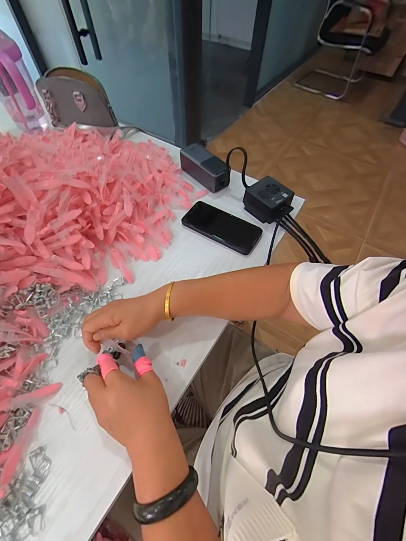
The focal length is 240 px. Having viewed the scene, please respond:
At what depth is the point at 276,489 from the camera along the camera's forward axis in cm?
20.1

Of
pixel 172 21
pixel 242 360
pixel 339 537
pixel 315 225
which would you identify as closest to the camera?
pixel 339 537

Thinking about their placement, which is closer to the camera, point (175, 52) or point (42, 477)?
point (42, 477)

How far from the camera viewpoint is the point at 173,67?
1364 mm

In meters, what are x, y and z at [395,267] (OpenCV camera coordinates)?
(0.203, -0.004, 0.252)

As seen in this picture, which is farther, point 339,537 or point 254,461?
point 254,461

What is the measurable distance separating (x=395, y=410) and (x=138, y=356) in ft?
0.925

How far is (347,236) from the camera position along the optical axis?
163.3cm

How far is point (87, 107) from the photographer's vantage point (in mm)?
592

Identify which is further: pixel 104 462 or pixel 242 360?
pixel 242 360

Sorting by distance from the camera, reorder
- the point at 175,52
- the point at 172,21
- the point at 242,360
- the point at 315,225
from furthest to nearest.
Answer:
the point at 315,225, the point at 175,52, the point at 172,21, the point at 242,360

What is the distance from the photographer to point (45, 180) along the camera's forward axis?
0.406 meters

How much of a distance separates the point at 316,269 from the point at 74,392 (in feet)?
1.239

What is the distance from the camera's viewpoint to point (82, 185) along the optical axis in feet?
1.411

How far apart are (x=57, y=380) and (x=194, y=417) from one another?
31.9 centimetres

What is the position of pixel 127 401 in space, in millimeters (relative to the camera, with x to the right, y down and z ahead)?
(-87, 151, 274)

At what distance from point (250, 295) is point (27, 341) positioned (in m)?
0.346

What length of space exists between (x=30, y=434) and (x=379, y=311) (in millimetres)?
436

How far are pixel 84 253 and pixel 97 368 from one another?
0.203 metres

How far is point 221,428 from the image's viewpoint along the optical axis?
35.0 cm

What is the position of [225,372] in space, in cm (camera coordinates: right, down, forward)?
(4.8, 22.1, 51.7)

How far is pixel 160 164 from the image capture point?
56.4cm

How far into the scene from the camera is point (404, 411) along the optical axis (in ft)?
0.624
